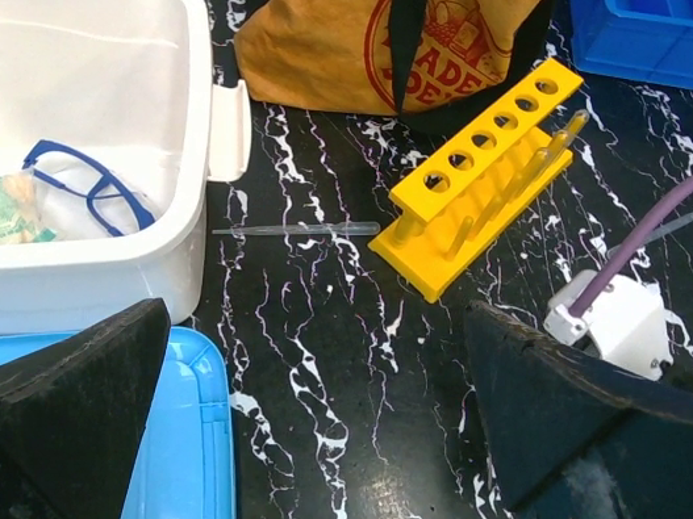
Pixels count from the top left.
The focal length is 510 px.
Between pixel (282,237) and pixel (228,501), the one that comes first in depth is pixel (228,501).
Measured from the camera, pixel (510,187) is 44.5 cm away.
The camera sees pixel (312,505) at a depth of 37.9 cm.
